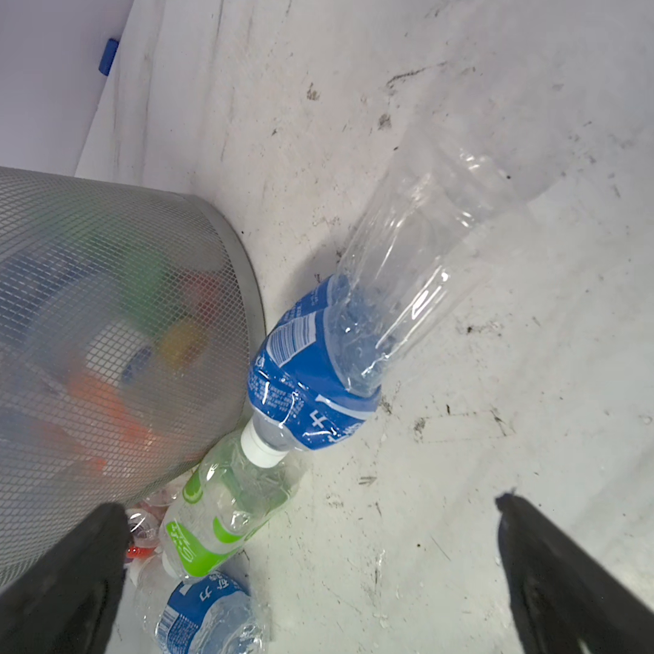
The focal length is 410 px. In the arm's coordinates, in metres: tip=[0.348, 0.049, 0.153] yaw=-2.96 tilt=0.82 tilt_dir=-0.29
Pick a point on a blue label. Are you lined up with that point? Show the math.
Blue label: at (299, 395)
Spot straight below the gripper: (502, 372)
Offset right in the image: about -0.078 m
Offset up in the image: about -0.016 m
Image right, in the arm's axes = (cos(yaw), sin(yaw)) = (cos(-2.96), sin(-2.96)) = (-0.984, -0.181)
Image up, in the arm's axes = (-sin(yaw), cos(yaw)) = (0.181, -0.984)
Move = offset right * image right + offset up * image up = -0.078 * (-0.984, -0.181) + (-0.016) * (0.181, -0.984) = (0.074, 0.030) m
Goal = tip + move = (0.348, 0.049) + (0.074, 0.030) = (0.422, 0.079) m
Length of the move = sqrt(0.074^2 + 0.030^2) = 0.080 m
Lined up (within 0.02 m)? 0.080 >= 0.02, so no
